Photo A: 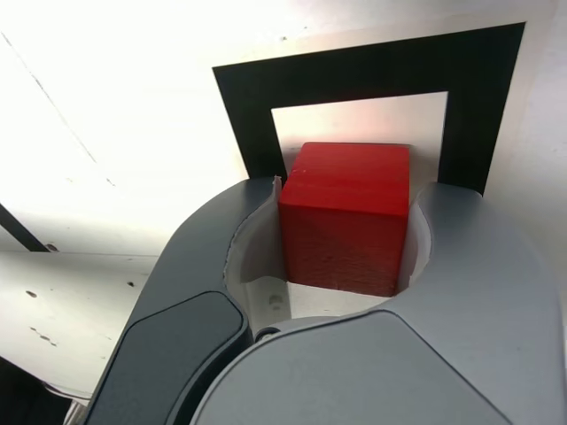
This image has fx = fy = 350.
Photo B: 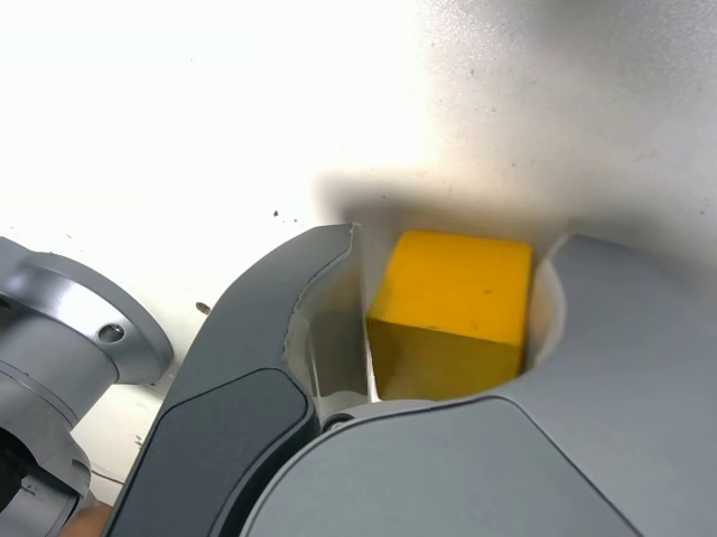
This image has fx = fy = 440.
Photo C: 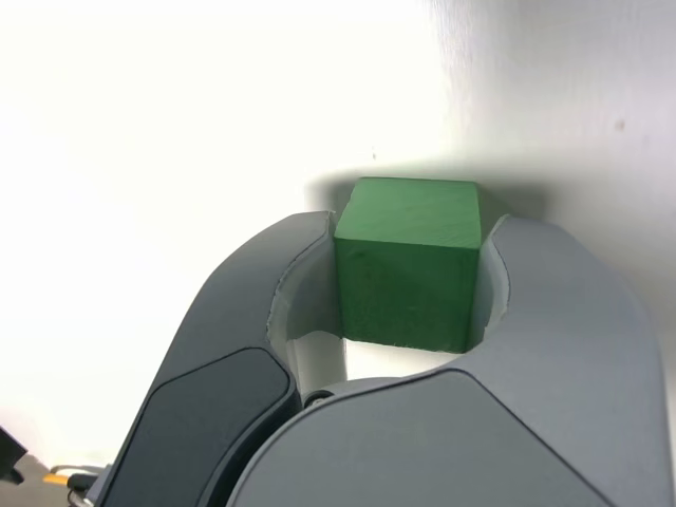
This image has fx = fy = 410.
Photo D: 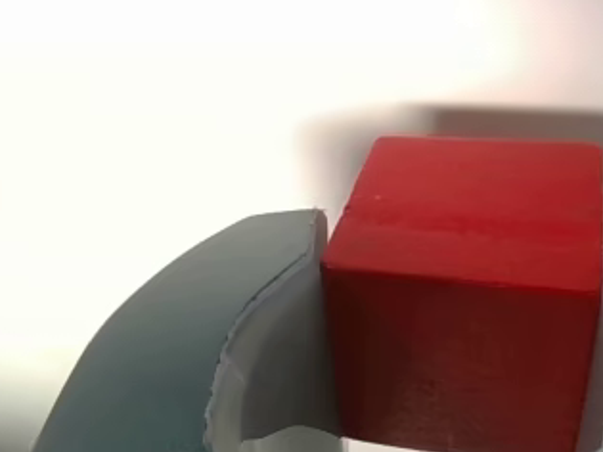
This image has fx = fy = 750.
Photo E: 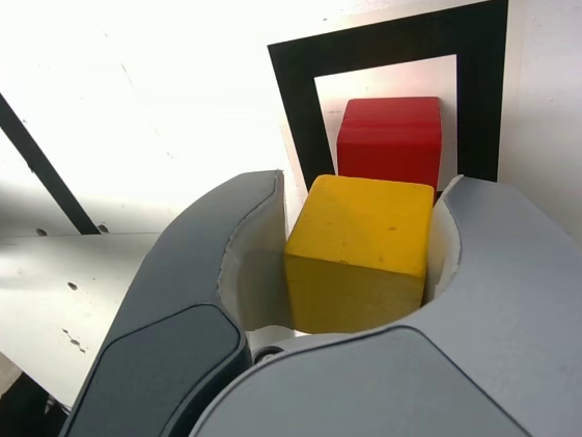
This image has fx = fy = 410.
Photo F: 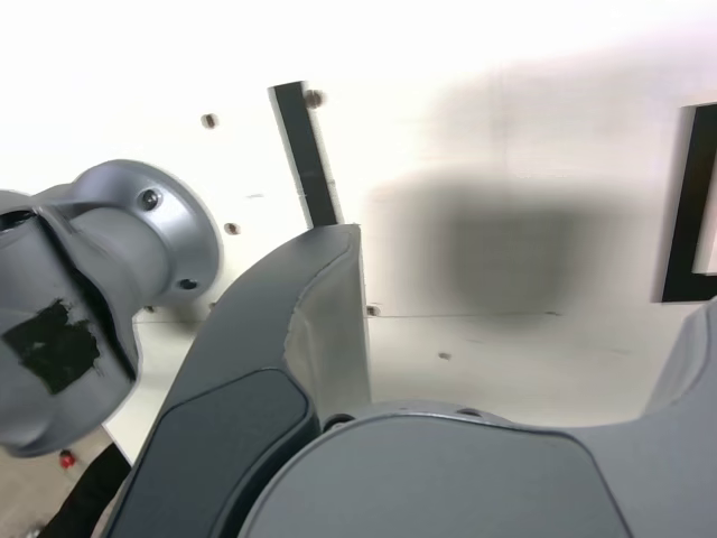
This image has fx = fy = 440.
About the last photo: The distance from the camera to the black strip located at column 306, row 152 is 9.5 in.
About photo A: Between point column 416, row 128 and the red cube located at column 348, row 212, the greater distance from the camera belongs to point column 416, row 128.
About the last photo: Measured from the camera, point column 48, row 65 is 9.7 in away.
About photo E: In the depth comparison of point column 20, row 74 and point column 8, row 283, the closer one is point column 20, row 74.
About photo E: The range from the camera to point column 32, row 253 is 13.6 in.
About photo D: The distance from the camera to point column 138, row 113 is 7.2 in.
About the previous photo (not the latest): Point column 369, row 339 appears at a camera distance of 2.4 in.
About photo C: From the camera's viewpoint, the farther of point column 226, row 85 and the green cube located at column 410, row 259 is point column 226, row 85.
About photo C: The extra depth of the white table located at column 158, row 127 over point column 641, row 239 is 0.8 in.
